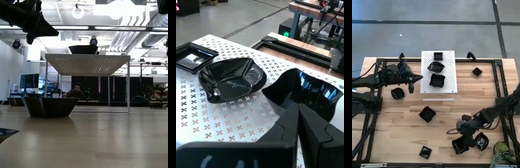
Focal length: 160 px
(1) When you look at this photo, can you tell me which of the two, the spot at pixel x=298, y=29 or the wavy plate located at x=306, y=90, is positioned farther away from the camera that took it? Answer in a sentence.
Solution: Out of the spot at pixel x=298, y=29 and the wavy plate located at x=306, y=90, the one further from the camera is the spot at pixel x=298, y=29.
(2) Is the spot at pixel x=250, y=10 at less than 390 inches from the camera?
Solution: Yes
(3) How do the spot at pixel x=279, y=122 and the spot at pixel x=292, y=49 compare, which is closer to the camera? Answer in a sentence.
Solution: Depth-wise, of the spot at pixel x=279, y=122 and the spot at pixel x=292, y=49, the nearer is the spot at pixel x=279, y=122.
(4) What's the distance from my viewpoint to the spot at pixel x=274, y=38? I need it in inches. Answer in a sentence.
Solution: The distance from the camera to the spot at pixel x=274, y=38 is 29.1 inches.
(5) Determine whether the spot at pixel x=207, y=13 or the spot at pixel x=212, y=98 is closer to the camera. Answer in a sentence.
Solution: Looking at the spot at pixel x=207, y=13 and the spot at pixel x=212, y=98, what sits nearer the lens is the spot at pixel x=212, y=98.
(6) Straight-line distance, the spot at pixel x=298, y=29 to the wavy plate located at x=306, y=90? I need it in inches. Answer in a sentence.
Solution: Taking depth into account, the spot at pixel x=298, y=29 and the wavy plate located at x=306, y=90 are 67.9 inches apart.
